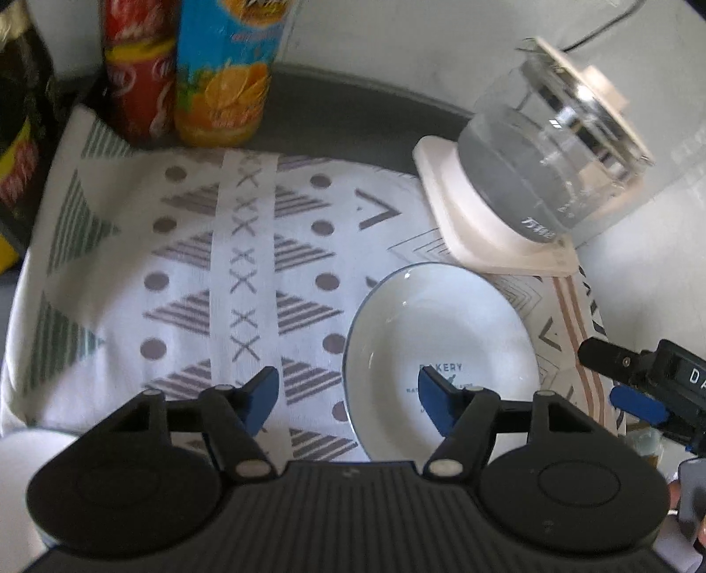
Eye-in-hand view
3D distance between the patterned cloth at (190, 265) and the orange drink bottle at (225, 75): 13.6 cm.
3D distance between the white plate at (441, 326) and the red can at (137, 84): 30.7 cm.
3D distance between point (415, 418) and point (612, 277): 91.8 cm.
